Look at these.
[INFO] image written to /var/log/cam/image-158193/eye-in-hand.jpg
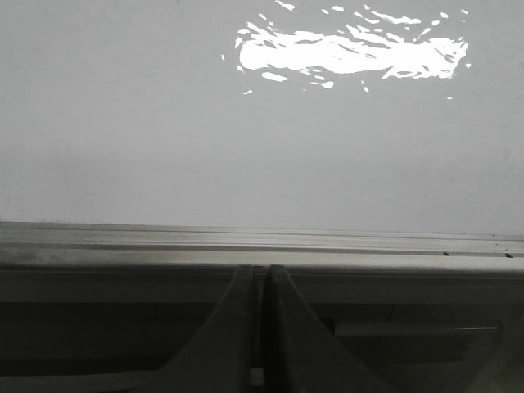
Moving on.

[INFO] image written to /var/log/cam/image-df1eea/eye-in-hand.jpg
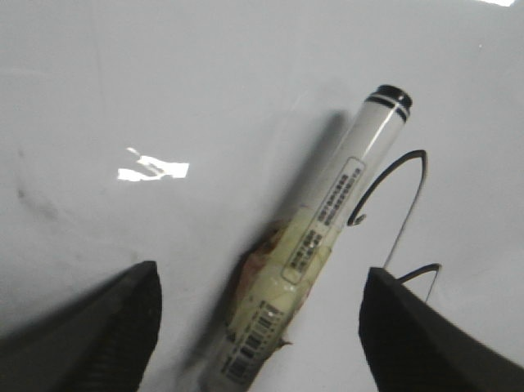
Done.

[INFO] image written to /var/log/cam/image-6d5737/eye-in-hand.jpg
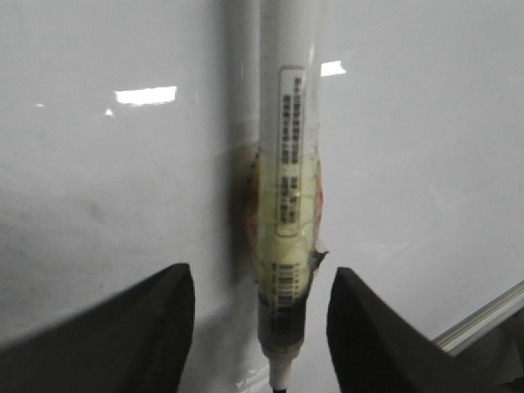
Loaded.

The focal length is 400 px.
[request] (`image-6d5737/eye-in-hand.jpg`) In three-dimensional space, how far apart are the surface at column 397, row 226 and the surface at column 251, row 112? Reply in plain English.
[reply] It's about 3.4 inches.
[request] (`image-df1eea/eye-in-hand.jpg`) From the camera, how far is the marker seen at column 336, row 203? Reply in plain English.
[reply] Depth: 4.8 inches.
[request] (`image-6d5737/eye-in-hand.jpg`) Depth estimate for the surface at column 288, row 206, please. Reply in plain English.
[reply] Around 3.7 inches.
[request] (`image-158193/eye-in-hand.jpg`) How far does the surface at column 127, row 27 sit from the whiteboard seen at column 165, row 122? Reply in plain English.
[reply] ~2.0 inches
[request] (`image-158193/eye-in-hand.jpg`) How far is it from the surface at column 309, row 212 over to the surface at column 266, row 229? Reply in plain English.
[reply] ~0.9 inches
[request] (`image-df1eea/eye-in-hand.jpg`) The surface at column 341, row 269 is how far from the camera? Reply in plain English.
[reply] 6.0 inches from the camera.
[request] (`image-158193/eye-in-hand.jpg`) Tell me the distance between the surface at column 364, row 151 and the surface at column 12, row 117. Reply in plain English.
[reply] Looks like 6.4 inches.
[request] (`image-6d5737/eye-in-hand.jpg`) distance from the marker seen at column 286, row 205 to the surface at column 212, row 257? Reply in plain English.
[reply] About 1.5 inches apart.
